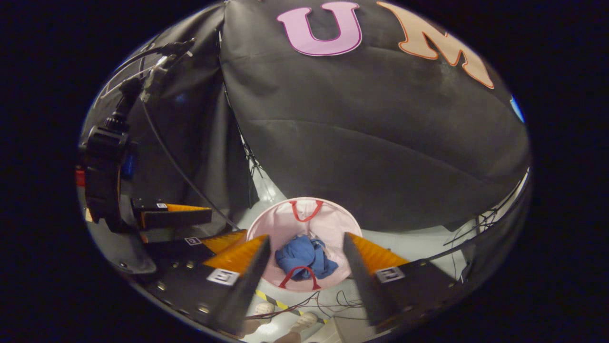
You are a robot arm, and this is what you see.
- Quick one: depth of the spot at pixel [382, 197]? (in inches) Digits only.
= 22.5
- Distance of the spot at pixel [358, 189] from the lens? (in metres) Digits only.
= 0.605
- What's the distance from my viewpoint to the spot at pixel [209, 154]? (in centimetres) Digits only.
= 68.0
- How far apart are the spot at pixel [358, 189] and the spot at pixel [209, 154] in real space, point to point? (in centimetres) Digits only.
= 75.2
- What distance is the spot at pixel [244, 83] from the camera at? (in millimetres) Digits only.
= 525
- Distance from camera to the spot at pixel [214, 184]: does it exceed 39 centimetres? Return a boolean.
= true
